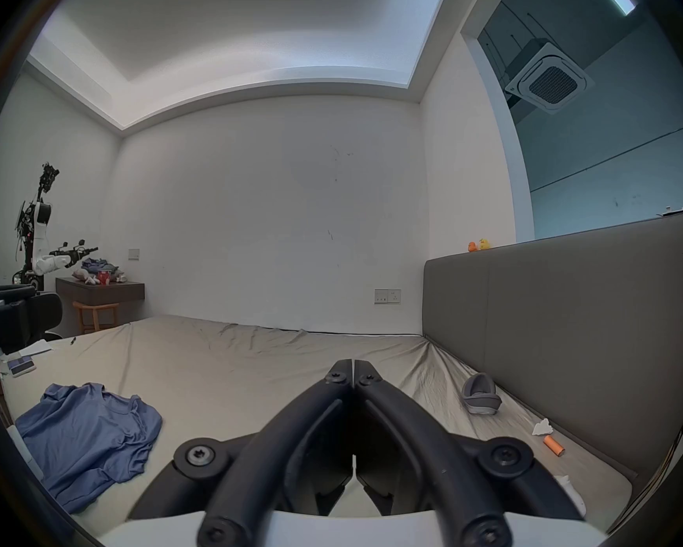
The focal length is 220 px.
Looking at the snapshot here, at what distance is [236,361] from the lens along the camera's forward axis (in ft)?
2.785

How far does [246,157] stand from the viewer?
4.762 ft

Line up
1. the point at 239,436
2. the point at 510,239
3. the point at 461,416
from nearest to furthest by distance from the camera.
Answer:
the point at 239,436 → the point at 461,416 → the point at 510,239

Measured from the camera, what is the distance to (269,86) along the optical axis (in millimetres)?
1327

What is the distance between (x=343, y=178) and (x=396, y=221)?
47.1 centimetres

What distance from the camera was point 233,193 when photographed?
1448mm

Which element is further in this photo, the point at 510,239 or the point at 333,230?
the point at 333,230

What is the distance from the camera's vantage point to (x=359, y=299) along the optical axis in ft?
4.719

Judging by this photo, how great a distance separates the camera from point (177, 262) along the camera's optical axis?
56.58 inches

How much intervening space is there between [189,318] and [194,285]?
10.10 inches

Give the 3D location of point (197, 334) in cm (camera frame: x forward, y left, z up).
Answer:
(111.1, 85.1, -36.0)

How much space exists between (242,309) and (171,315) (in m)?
0.658

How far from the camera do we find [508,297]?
0.579m

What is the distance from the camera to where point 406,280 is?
56.39 inches

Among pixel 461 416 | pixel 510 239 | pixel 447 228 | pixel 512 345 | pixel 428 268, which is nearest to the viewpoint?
pixel 461 416

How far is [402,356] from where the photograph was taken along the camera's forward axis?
100.0cm

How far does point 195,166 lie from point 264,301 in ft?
4.154

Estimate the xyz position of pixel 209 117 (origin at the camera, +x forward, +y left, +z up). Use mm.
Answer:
(1447, 1208, 1379)

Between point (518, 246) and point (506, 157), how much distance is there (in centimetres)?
38.0

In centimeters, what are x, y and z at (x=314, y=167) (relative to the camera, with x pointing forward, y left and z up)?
(145.1, 19.6, 74.6)

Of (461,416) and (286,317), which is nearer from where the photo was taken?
(461,416)

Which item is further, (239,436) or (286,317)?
(286,317)

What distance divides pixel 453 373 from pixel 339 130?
66.87 inches
